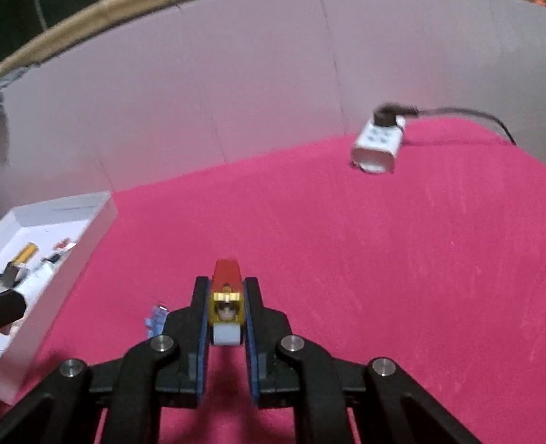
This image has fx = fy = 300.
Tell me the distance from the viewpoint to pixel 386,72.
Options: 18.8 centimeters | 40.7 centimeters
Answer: 40.7 centimeters
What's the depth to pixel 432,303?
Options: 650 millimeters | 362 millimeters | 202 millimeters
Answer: 202 millimeters
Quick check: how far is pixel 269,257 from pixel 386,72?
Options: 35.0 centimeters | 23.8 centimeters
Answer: 35.0 centimeters
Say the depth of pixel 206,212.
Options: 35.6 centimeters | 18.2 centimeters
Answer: 35.6 centimeters
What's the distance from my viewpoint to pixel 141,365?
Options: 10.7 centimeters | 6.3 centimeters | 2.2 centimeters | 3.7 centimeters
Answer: 6.3 centimeters
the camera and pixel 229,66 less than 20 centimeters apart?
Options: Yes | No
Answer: No
